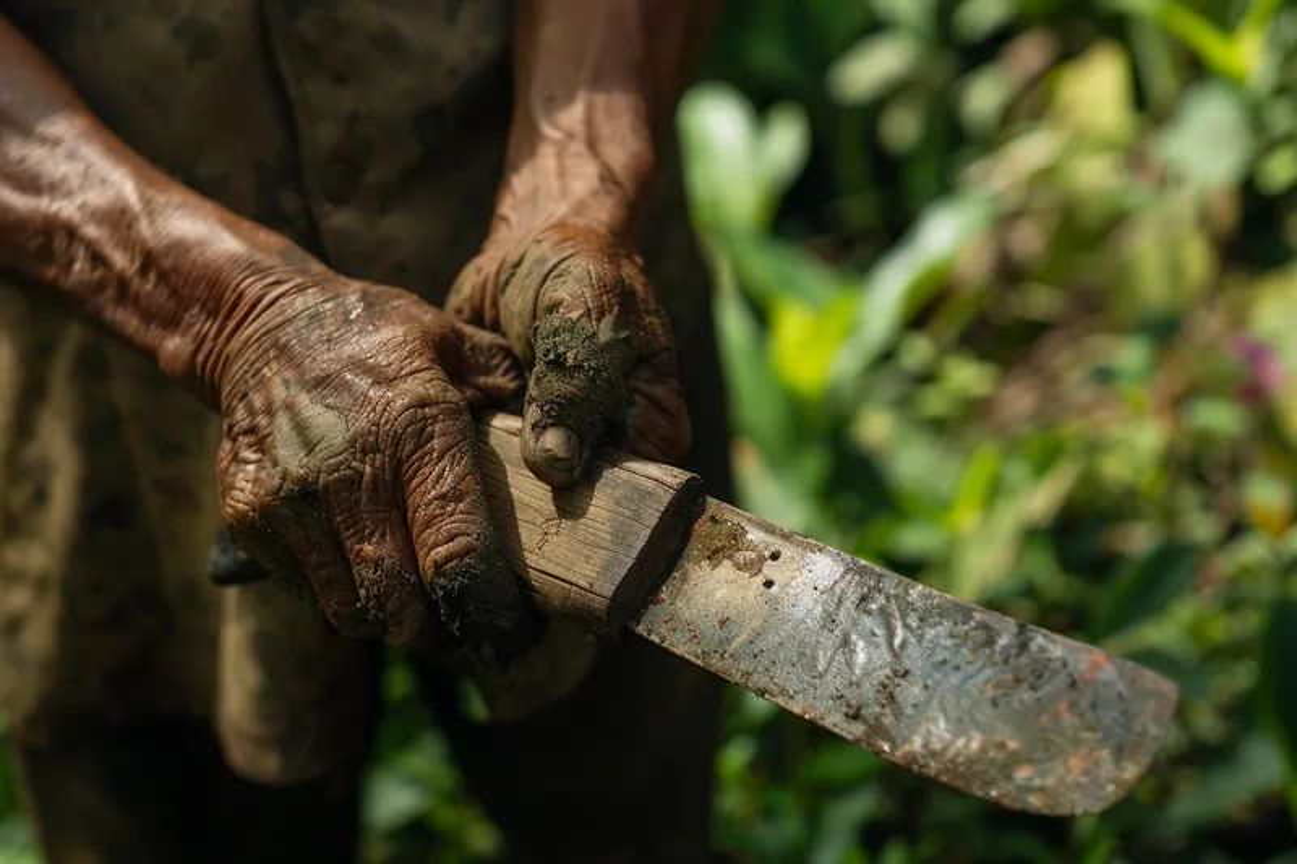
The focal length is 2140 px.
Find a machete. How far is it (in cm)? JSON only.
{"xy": [822, 629], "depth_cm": 62.5}
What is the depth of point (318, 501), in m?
0.66
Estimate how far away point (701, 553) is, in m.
0.65
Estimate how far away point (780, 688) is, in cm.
62.4
